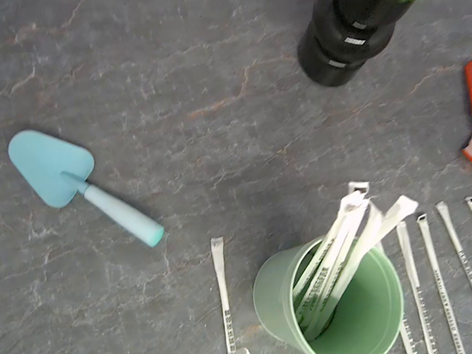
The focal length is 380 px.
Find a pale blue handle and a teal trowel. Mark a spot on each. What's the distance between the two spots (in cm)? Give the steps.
Pale blue handle: at (134, 221), depth ≈ 43.7 cm
Teal trowel: at (55, 165), depth ≈ 45.8 cm
Offset in the image plane ≈ 11.8 cm
Depth offset = 45.8 − 43.7 = 2.1 cm
Distance = √(offset in the image plane² + depth offset²) = √(11.8² + 2.1²) = 12.0 cm
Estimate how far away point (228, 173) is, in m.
0.50
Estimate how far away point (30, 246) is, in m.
0.44
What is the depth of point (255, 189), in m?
0.50
